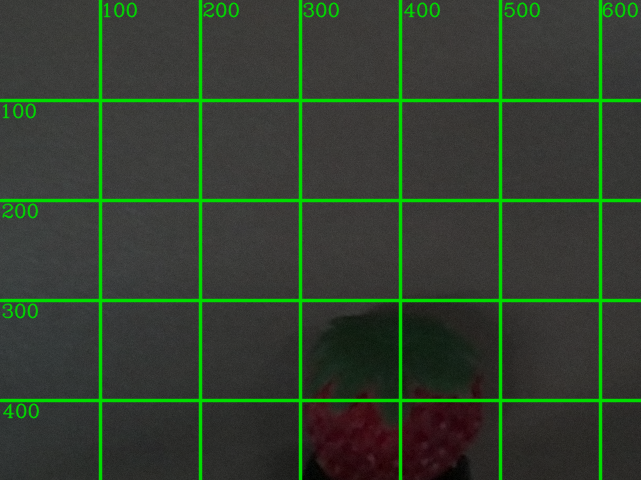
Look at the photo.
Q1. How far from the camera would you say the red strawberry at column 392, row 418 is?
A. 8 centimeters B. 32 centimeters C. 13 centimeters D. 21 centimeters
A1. C

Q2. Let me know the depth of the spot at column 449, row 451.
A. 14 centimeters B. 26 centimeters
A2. A

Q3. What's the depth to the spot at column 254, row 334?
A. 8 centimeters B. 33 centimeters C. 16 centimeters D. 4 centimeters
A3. C

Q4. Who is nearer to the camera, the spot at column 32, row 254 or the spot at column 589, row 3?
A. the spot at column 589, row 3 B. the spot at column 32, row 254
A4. A

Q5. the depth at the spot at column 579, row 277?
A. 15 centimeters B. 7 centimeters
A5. A

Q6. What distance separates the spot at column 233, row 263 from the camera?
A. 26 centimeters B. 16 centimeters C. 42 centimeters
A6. B

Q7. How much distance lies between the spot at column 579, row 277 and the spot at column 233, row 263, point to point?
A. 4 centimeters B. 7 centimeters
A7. B

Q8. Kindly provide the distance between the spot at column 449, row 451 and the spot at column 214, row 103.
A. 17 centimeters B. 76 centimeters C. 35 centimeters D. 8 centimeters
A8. D

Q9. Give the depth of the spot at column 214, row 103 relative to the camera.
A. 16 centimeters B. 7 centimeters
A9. A

